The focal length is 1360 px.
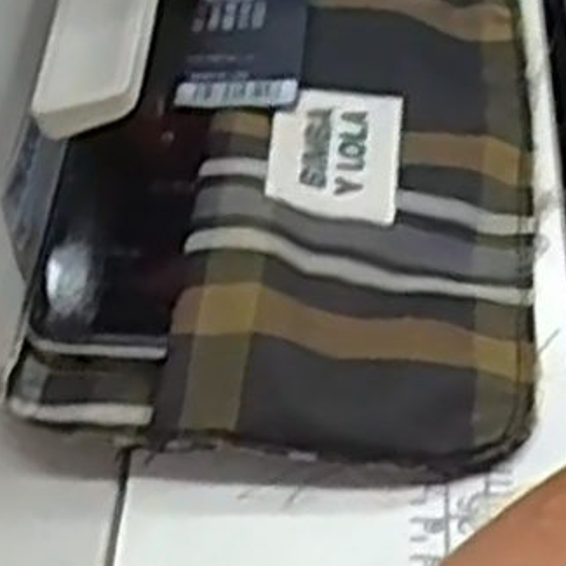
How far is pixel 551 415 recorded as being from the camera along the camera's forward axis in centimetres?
31.7

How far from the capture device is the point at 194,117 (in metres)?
0.377

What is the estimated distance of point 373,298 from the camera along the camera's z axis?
33.4cm

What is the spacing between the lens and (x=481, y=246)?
0.353 meters

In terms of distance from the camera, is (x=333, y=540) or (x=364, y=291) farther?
(x=364, y=291)

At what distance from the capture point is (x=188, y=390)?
311 mm

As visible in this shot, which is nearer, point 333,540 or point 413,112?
point 333,540

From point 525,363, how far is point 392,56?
113mm

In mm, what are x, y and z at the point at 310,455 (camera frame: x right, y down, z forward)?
(6, 39, 302)

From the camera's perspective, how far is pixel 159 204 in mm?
359

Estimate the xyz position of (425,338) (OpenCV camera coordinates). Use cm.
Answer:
(3.4, 1.3, 32.4)

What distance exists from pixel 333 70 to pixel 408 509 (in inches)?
5.50

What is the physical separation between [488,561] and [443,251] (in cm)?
11.9

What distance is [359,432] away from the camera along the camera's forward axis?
30.8cm

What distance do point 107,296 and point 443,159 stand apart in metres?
0.098

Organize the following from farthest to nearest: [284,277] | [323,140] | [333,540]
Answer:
[323,140] → [284,277] → [333,540]

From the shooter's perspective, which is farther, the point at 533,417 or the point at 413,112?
the point at 413,112

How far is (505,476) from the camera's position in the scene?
0.305 meters

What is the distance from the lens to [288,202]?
0.349 meters

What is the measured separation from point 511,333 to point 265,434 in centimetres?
6.9

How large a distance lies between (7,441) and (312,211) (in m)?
0.096

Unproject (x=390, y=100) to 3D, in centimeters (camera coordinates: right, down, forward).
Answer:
(3.0, -5.0, 37.7)

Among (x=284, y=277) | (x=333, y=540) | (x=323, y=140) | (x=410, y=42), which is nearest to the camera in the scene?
(x=333, y=540)
